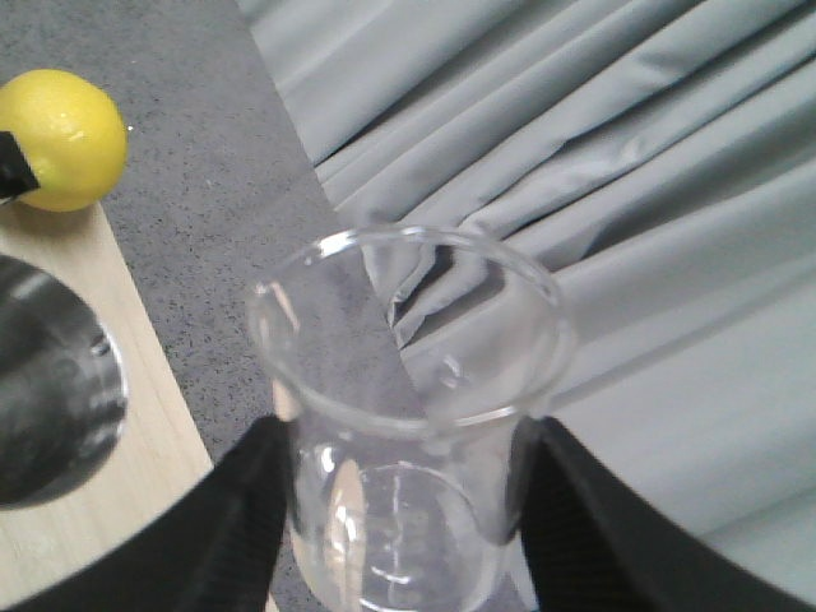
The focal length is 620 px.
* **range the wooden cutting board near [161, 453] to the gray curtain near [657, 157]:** 46.2 cm
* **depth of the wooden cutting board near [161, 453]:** 33.3 cm
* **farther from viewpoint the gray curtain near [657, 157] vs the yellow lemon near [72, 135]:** the gray curtain
